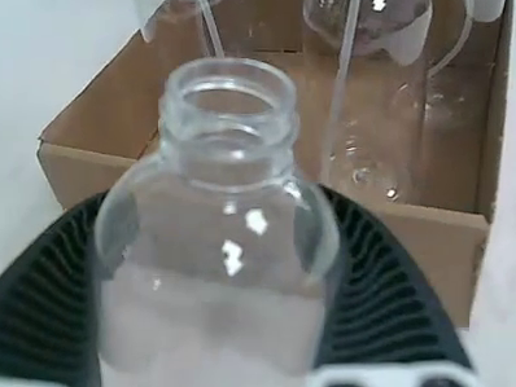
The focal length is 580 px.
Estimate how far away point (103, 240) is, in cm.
11.7
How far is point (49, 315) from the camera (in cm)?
9.4
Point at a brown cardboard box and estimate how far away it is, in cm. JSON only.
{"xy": [104, 131], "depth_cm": 25.4}
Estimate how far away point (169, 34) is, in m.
0.22
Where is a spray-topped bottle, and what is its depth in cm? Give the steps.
Location: (368, 8)
Opposite edges: (304, 15), (431, 15)
Apparent size = 431 − 304 = 127 px
Actual size ≈ 3.9 cm
Depth = focal length × actual size / apparent size = 580 × 3.9 / 127 = 17.8 cm
